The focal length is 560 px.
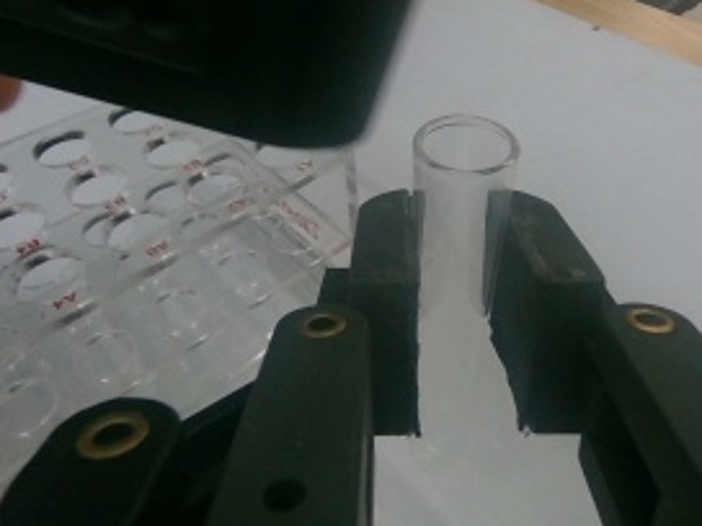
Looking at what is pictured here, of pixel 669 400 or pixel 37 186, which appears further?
pixel 37 186

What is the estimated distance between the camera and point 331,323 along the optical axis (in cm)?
7.2

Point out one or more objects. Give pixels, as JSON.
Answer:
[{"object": "clear plastic rack", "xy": [60, 272]}]

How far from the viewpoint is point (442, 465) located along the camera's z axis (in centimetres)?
17.8

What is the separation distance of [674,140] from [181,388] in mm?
262

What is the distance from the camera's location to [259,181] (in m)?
0.171

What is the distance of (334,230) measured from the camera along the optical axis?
0.196 m

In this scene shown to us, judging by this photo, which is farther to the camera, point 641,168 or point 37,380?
point 641,168

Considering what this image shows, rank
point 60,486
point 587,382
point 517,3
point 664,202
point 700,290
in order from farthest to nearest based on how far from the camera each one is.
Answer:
1. point 517,3
2. point 664,202
3. point 700,290
4. point 587,382
5. point 60,486

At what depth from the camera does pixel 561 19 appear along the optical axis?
36.7 centimetres

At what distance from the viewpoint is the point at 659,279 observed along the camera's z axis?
21.8 cm

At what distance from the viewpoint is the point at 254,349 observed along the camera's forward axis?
0.206 m

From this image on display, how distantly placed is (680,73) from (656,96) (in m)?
0.034

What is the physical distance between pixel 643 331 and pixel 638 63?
323 mm

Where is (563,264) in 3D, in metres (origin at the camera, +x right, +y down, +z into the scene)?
(0.029, 0.000, 0.074)

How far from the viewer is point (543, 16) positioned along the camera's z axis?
1.213 ft

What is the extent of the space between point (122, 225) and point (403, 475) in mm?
111

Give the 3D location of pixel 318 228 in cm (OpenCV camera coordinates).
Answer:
(-1.0, -1.2, 19.1)
